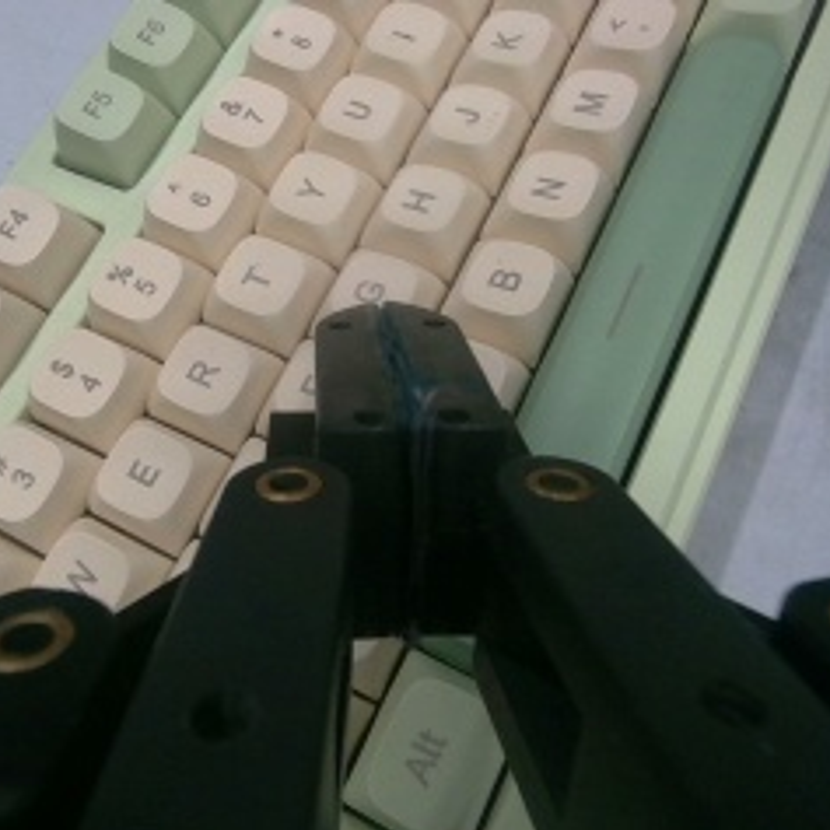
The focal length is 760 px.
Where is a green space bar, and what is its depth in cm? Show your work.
Location: (593, 386)
Endpoints: (607, 227), (710, 271)
Size in pixels = √((710 - 607)² + (271 - 227)²) = 112 px
True size ≈ 1.7 cm
Depth = focal length × true size / size in pixels = 760 × 1.7 / 112 = 11.5 cm
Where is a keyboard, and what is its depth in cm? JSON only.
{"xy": [527, 166], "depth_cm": 12.8}
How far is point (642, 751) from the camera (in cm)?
5.1
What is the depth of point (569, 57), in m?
0.141
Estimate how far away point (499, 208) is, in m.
0.127
